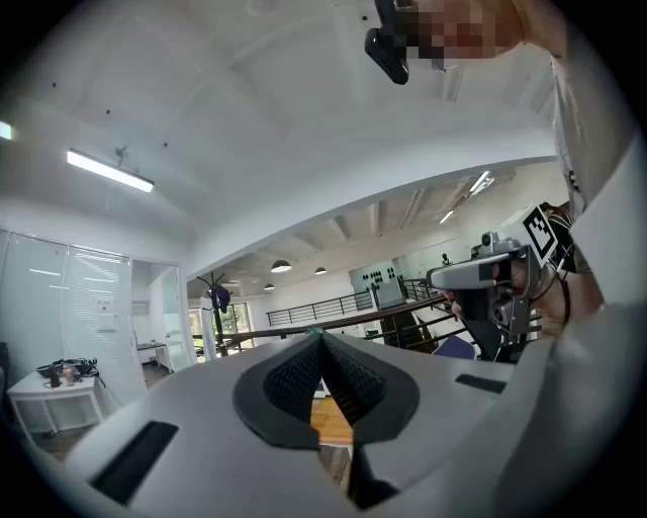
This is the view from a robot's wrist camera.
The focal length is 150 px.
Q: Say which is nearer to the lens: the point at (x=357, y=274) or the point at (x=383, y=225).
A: The point at (x=383, y=225).
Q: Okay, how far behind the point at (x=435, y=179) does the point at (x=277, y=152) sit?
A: 2.4 feet.
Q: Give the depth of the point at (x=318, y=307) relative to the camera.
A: 25.0 feet.
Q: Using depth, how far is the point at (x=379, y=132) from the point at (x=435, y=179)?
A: 3.2 feet.
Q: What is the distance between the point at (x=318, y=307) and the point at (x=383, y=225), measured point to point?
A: 16.5 feet.
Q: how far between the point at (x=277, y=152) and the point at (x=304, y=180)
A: 2.9 feet.
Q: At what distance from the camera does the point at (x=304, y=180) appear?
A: 6.0 feet.
